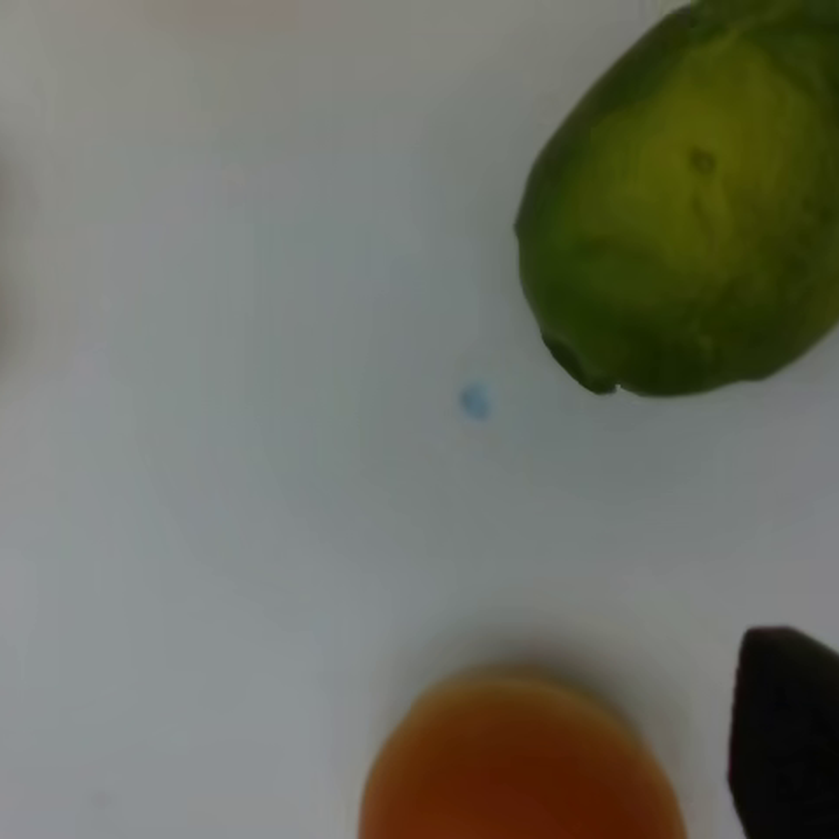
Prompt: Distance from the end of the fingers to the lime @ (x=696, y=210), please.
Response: 11 cm

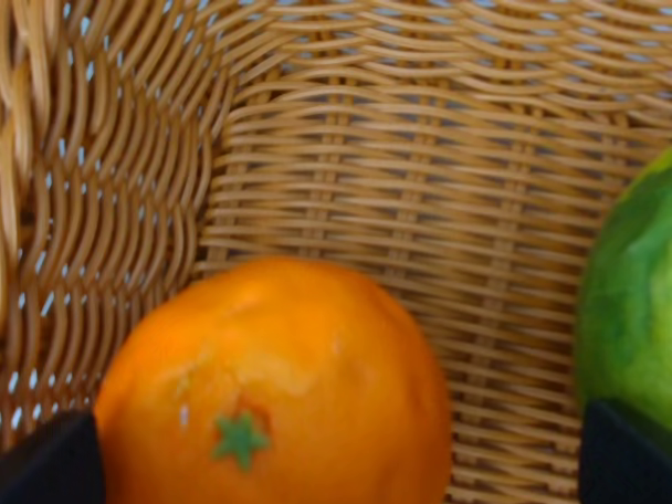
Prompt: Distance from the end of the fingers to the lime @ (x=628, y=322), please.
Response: 7 cm

